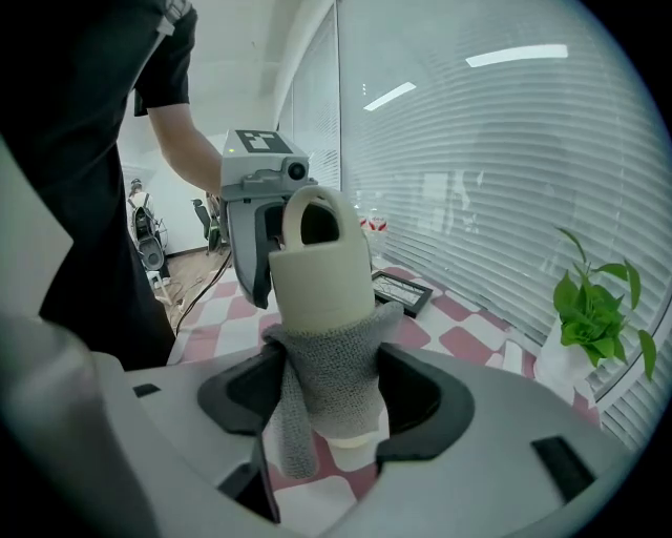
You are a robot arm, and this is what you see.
> Tell me the distance from the viewpoint to the spot at (398, 232).
About 52.2 cm from the camera.
> Tell me the distance from the camera to the spot at (204, 225).
It's 280.6 cm away.
> Compared with the spot at (251, 256), is the spot at (440, 220) closer to the camera? (Y/N)
N
> Please determine how far apart the spot at (204, 225) and the spot at (440, 220) are.
Looks like 402.4 cm.
> Estimate depth: the spot at (200, 252).
Around 327.3 cm.
> Under 19 cm from the camera, the spot at (410, 171)? (Y/N)
N
